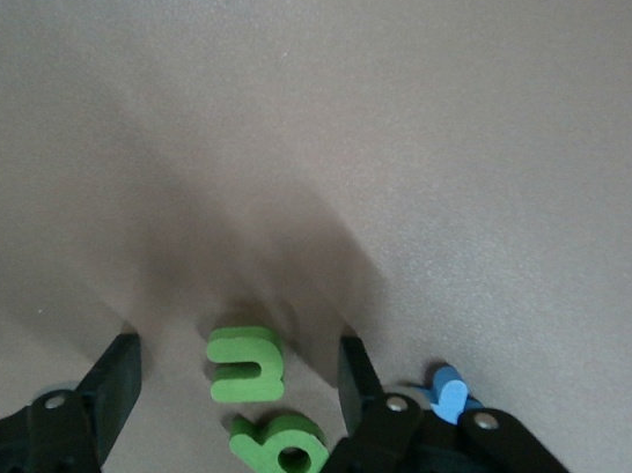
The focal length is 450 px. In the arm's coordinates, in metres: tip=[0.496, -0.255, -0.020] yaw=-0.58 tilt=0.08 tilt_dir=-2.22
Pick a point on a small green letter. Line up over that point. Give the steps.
Small green letter: at (245, 363)
Where the gripper would land: (238, 369)
Offset right in the picture ~ 0.003 m
Offset up in the picture ~ 0.009 m
Picture right, in the arm's axes = (cos(yaw), sin(yaw)) = (cos(-0.58), sin(-0.58)) = (0.836, -0.548)
Picture up, in the arm's axes = (-sin(yaw), cos(yaw)) = (0.548, 0.836)
Move = offset right * picture right + offset up * picture up = 0.003 * (0.836, -0.548) + 0.009 * (0.548, 0.836) = (0.007, 0.006) m
Target = tip + move = (0.496, -0.255) + (0.007, 0.006) = (0.503, -0.249) m
Length of the move = sqrt(0.007**2 + 0.006**2) = 0.009 m
Lined up to begin with (within 0.02 m)? 0.009 < 0.02, so yes
